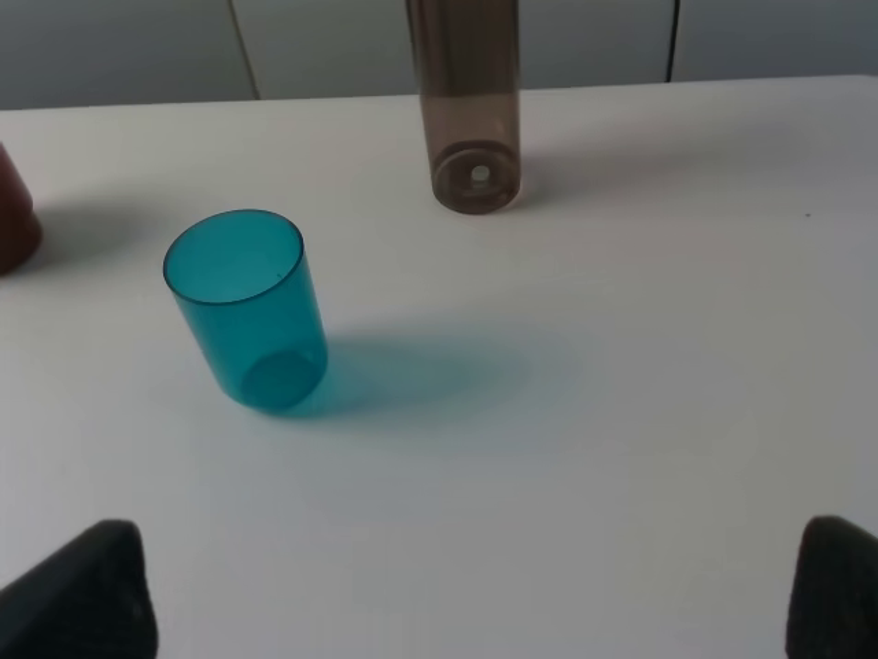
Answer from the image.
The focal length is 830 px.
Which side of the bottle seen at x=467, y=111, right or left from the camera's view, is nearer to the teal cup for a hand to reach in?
Left
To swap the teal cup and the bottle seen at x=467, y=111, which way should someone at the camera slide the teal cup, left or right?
Right
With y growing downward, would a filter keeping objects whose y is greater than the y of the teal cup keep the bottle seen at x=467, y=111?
No
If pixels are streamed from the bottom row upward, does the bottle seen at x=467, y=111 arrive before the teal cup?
No
